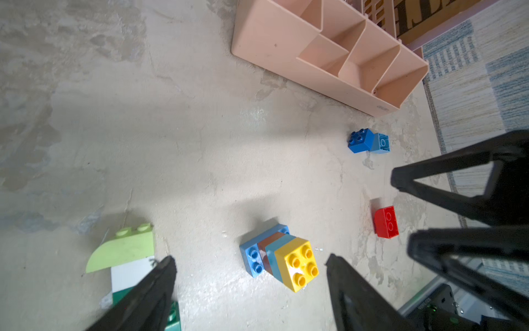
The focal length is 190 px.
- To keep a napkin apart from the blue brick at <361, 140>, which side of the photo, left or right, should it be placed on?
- left
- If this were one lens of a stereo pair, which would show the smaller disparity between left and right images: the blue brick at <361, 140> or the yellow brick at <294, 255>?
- the blue brick
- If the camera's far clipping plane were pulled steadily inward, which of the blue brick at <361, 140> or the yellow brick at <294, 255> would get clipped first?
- the blue brick
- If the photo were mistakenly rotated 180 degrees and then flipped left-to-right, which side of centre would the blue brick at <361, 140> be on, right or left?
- right
